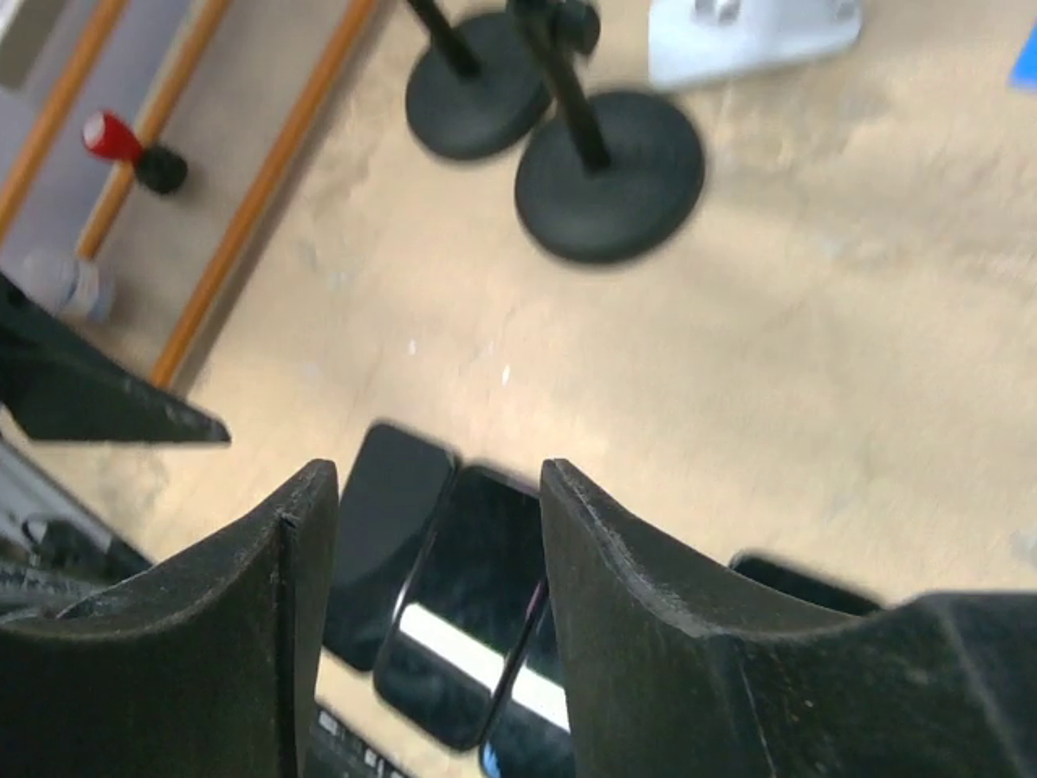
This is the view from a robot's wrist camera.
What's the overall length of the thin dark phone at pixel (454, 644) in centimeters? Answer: 14.4 cm
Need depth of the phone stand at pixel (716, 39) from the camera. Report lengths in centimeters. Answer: 40.1 cm
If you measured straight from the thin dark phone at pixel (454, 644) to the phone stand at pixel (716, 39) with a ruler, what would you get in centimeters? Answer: 37.5 cm
